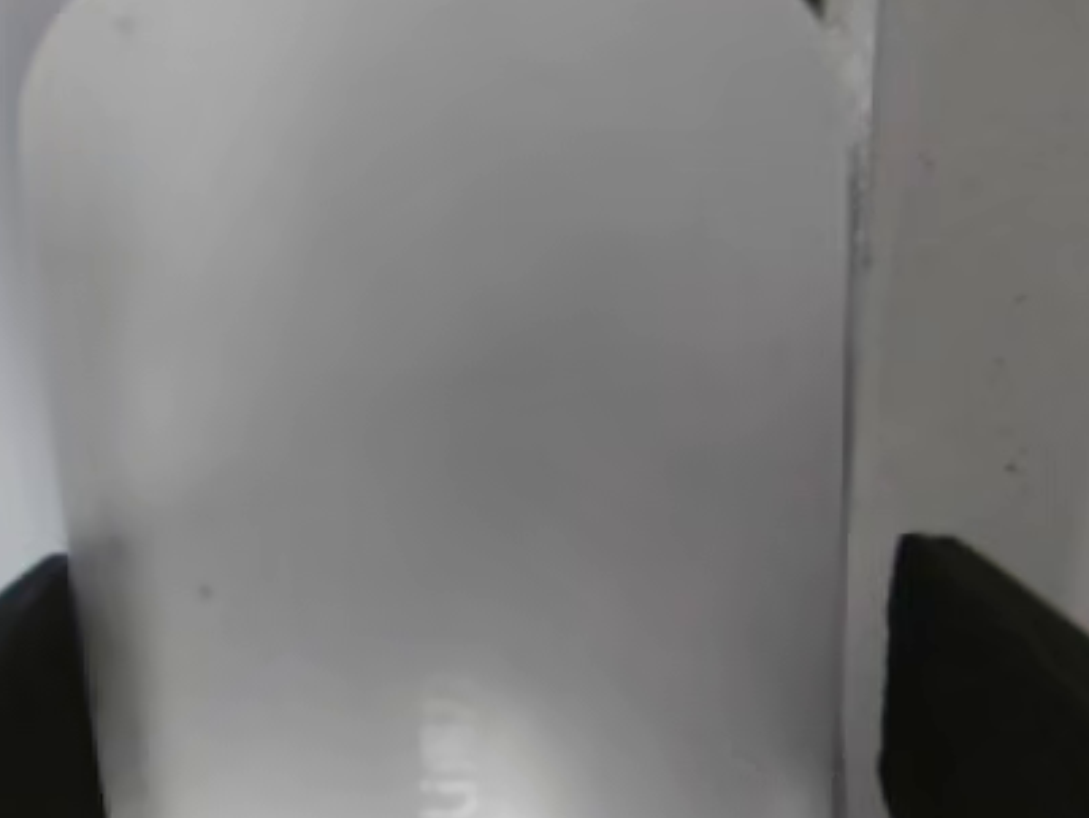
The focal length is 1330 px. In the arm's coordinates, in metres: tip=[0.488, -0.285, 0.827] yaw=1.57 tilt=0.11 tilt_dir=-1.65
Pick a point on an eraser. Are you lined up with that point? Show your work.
Eraser: at (451, 488)
Where the gripper would land: (494, 633)
Error right in the image ≈ -0.003 m
Error up in the image ≈ 0.019 m
Image right, in the arm's axes = (cos(yaw), sin(yaw)) = (cos(1.57), sin(1.57)) = (0.001, 1.000)
Image up, in the arm's axes = (-sin(yaw), cos(yaw)) = (-1.000, 0.001)
Move = error right × image right + error up × image up = -0.003 × (0.001, 1.000) + 0.019 × (-1.000, 0.001) = (-0.019, -0.003) m
New position = tip + move = (0.488, -0.285) + (-0.019, -0.003) = (0.469, -0.288) m
Distance to move = √((-0.019)² + (-0.003)²) = 0.019 m
Lined up (within 0.02 m)? 0.019 < 0.02, so yes
